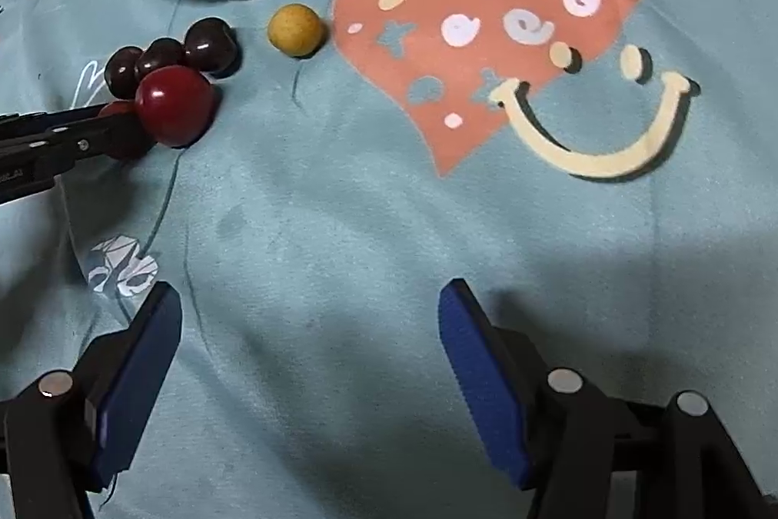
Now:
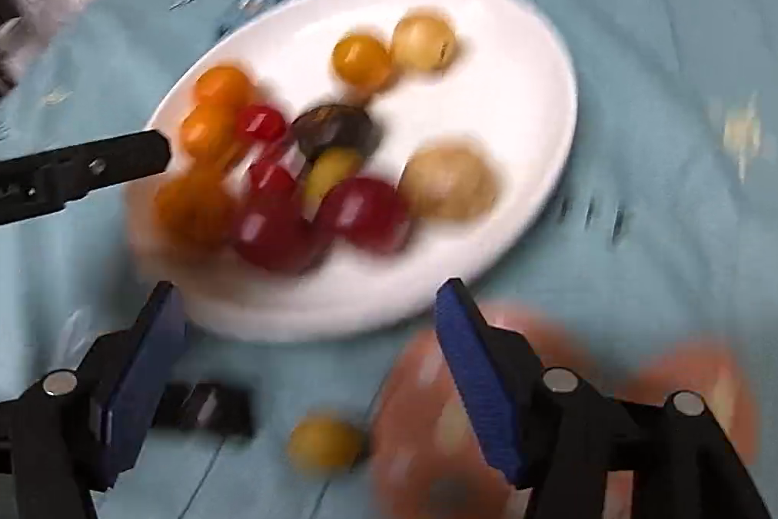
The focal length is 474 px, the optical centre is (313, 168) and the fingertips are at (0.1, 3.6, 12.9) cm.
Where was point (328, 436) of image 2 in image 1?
[297, 11]
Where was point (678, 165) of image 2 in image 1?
out of view
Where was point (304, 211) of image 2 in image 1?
out of view
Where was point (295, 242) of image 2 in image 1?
out of view
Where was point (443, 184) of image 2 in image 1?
out of view
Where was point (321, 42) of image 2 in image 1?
out of view
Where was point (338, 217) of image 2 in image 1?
out of view
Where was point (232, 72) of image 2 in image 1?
out of view
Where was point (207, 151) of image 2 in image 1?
out of view
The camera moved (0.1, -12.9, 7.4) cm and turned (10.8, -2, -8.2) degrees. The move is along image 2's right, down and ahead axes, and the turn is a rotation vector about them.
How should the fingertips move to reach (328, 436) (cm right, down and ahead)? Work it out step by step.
In image 1: (297, 11)
Lens distortion: too large to triangulate
Estimated depth ≈ 15.1 cm
Right of the camera ≈ 0.5 cm
Down from the camera ≈ 9.7 cm
Offset = (right, down, depth) − fingertips = (0.5, 9.7, 15.1) − (0.1, 3.6, 12.9) = (0.4, 6.1, 2.2) cm
Between the fingers? no
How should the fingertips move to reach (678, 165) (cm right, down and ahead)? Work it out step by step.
In image 1: out of view, so can't triangulate
Estimated depth ≈ 16.6 cm
Right of the camera ≈ 16.4 cm
Down from the camera ≈ -0.1 cm
Offset = (right, down, depth) − fingertips = (16.4, -0.1, 16.6) − (0.1, 3.6, 12.9) = (16.3, -3.7, 3.7) cm
Between the fingers? no
